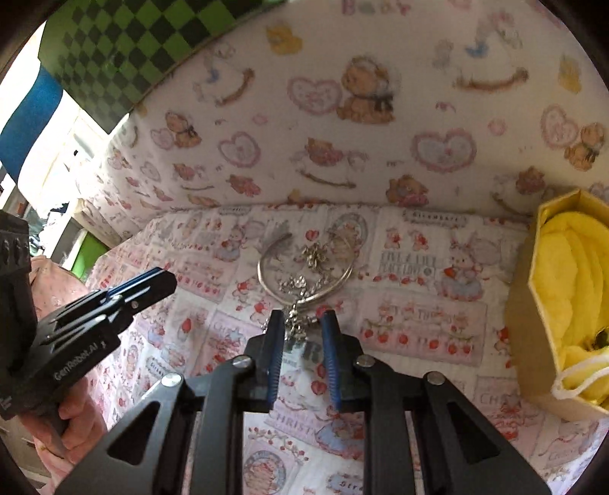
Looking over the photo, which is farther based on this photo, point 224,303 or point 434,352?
point 224,303

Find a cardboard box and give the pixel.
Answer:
[533,324]

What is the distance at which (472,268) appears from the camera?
0.360 feet

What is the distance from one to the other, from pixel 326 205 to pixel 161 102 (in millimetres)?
149

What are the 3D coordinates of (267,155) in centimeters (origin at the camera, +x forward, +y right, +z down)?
(14.7, -2.5, -6.9)

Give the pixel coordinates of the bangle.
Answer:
(304, 274)

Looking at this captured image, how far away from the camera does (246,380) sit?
0.069 metres

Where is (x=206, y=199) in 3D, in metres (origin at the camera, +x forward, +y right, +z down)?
(0.224, -0.100, -0.060)

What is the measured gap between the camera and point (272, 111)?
0.368 ft

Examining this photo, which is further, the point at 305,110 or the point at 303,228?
the point at 303,228

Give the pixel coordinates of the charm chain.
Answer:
(297,328)

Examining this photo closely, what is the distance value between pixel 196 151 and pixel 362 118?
129 mm

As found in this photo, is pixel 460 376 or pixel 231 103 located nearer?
pixel 460 376

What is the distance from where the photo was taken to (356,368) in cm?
7.2

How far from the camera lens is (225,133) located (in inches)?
5.36

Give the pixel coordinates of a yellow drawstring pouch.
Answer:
[571,286]

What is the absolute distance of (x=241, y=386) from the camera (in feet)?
0.217

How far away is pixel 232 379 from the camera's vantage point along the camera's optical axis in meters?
0.065

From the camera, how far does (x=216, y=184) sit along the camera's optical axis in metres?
0.195

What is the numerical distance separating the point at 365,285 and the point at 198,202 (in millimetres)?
196

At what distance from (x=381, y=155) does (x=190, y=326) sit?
18.0 cm
